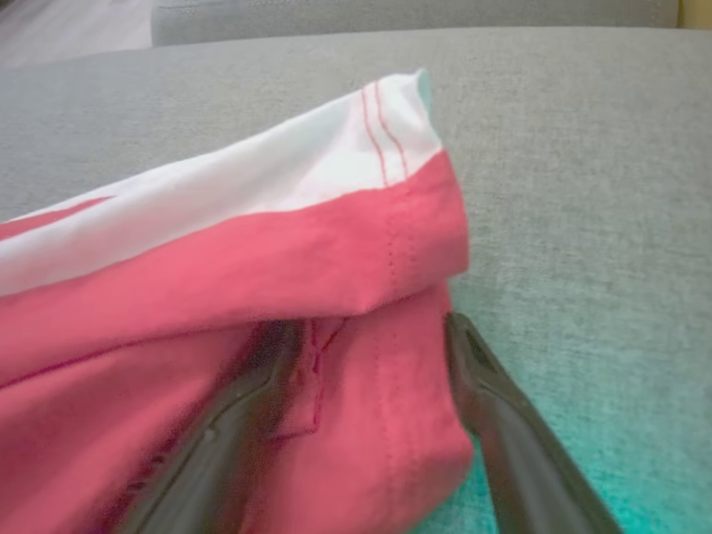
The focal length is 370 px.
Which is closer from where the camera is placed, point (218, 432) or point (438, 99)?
point (218, 432)

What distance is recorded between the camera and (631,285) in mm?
96

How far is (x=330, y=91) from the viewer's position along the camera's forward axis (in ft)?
0.58

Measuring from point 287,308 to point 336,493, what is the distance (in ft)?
0.14

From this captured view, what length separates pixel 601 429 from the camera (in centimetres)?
7.9

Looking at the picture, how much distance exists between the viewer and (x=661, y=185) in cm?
11.3

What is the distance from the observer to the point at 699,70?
0.485 ft

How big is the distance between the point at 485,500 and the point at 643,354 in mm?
53

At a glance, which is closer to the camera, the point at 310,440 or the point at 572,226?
the point at 310,440

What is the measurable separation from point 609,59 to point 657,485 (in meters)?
0.17

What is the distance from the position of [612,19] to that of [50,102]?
1.406 feet

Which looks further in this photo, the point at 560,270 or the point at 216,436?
the point at 560,270

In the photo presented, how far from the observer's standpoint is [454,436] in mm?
80

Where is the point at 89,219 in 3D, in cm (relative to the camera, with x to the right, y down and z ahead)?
(-7.5, -1.3, 10.4)

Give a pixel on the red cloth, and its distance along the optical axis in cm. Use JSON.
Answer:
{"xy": [305, 260], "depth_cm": 8.9}

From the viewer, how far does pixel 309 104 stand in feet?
0.57

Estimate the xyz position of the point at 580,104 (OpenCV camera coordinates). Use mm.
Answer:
(87, -63, 143)

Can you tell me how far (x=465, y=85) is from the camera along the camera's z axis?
16.2 cm
